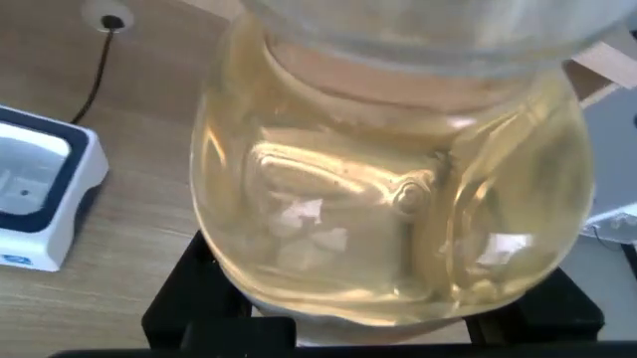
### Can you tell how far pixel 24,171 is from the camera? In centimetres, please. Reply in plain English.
Along the camera's viewing axis, pixel 24,171 is 24.9 cm out.

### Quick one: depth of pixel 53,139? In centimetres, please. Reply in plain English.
The depth at pixel 53,139 is 26.3 cm.

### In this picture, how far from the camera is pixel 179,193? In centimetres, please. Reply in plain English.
The distance from the camera to pixel 179,193 comes out to 35.4 cm.

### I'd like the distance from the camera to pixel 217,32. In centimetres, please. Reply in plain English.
The camera sees pixel 217,32 at a depth of 47.6 cm.

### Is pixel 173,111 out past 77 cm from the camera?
no

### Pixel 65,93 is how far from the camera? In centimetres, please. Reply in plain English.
From where the picture was taken, pixel 65,93 is about 34.9 cm away.

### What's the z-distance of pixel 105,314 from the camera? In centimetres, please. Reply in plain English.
The estimated depth of pixel 105,314 from the camera is 28.1 cm.

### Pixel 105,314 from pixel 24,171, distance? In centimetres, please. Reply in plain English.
Between pixel 105,314 and pixel 24,171, the distance is 13.6 cm.

